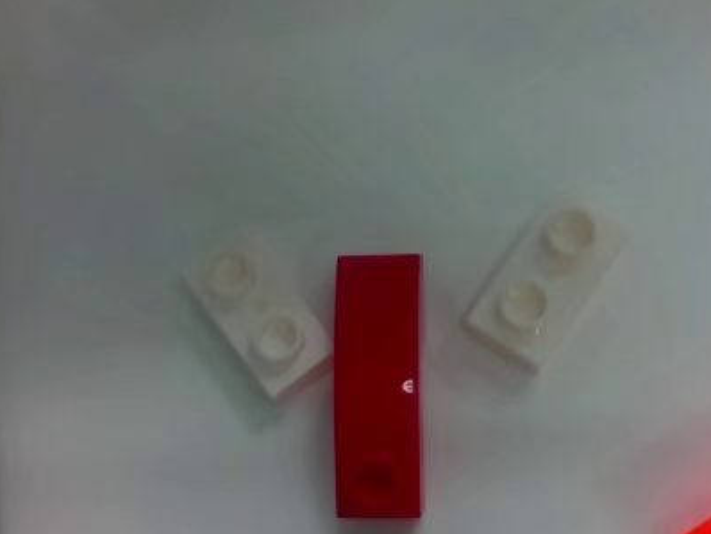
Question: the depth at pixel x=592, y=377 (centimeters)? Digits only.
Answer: 19.8

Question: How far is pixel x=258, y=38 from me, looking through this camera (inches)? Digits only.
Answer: 8.9

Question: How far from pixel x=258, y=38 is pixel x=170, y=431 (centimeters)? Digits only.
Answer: 8.2

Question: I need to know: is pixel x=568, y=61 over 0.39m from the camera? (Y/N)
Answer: N

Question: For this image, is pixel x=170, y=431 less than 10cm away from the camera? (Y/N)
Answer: N

